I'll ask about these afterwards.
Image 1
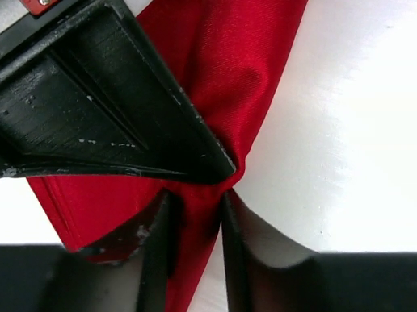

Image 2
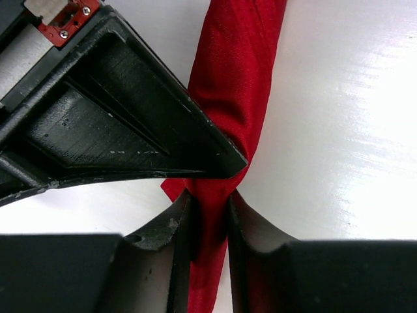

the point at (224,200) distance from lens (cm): 12.7
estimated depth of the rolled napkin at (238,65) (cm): 11.9
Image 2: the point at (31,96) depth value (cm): 7.6
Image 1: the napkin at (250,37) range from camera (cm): 12.6
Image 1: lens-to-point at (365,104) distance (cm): 13.2
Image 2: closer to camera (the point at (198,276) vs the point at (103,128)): point at (103,128)
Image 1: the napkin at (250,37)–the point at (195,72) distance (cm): 2.7
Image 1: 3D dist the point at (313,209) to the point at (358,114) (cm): 4.5
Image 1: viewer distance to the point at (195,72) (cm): 13.4
